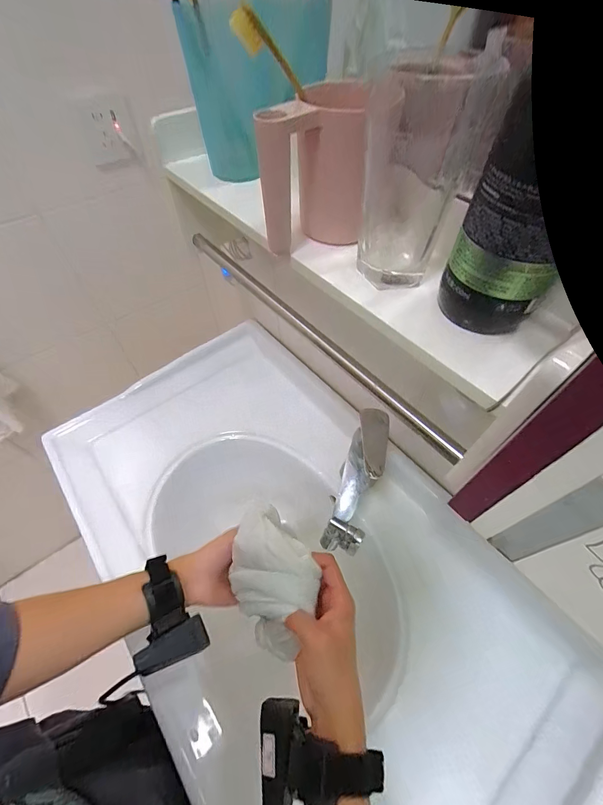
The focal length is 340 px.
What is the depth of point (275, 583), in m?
0.286
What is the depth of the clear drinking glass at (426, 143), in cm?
23.9
